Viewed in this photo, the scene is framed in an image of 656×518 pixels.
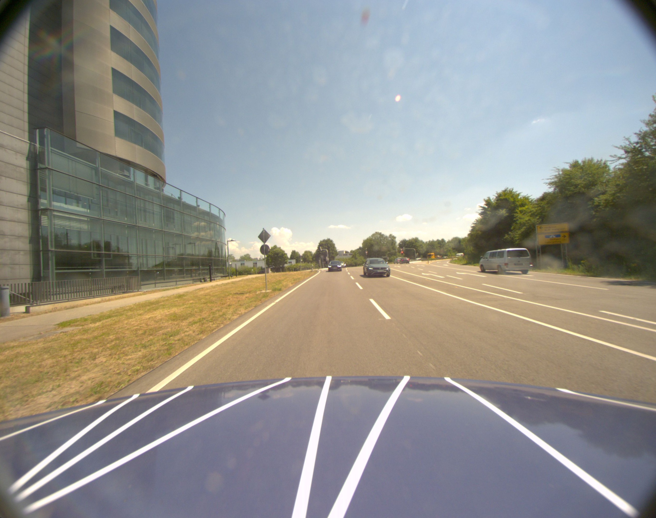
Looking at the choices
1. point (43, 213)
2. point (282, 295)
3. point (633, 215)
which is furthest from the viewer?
point (633, 215)

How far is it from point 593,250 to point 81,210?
39.8 m

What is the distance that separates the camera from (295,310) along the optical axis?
7.73 metres

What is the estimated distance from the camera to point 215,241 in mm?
27735

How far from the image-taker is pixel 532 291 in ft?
31.2

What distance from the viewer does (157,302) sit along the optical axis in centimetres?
1153

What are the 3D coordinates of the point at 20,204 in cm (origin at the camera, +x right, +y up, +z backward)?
(-1542, 284, -1151)

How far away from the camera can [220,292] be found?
1406 cm

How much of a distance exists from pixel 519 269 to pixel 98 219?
2765 cm

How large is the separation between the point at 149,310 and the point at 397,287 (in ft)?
37.8

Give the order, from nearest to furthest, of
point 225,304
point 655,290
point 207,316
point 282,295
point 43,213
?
point 655,290, point 207,316, point 225,304, point 282,295, point 43,213

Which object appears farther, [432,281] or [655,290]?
[432,281]

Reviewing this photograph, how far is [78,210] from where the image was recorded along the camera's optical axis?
14.0m

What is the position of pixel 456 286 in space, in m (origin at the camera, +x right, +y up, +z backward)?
(6.57, -1.28, -11.90)

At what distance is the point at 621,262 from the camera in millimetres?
16846

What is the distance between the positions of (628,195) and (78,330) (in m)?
28.4

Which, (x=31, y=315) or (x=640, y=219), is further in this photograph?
(x=640, y=219)

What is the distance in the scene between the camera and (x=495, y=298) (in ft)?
27.7

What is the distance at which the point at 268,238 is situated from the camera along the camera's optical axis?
41.1 ft

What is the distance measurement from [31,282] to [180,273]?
35.8ft

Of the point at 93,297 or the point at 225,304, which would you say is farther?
the point at 93,297

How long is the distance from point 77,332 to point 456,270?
25.4m

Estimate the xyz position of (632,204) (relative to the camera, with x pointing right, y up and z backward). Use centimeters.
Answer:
(1874, 350, -1424)
